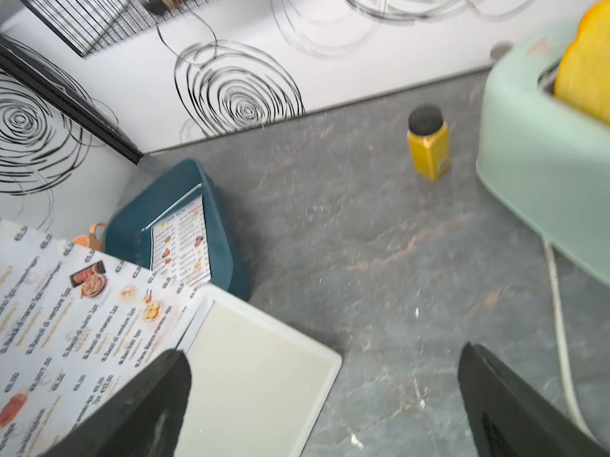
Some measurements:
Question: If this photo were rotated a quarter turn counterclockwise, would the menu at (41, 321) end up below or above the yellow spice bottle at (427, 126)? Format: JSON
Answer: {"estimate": "below"}

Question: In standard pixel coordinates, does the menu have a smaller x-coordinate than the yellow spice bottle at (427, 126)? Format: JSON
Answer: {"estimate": "yes"}

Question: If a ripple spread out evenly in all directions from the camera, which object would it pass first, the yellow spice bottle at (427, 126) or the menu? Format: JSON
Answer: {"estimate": "the menu"}

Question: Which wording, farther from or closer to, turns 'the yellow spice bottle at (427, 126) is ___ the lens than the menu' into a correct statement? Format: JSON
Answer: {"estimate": "farther from"}

